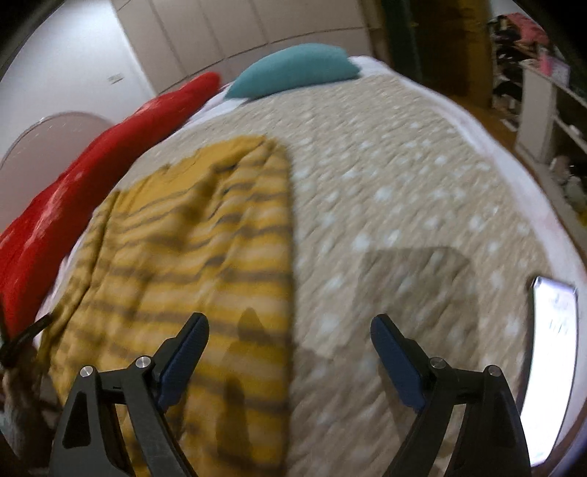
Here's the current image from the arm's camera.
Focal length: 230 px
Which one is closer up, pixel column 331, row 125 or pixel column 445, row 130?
pixel column 445, row 130

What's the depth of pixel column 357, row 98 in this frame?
431mm

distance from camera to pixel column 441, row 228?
191mm

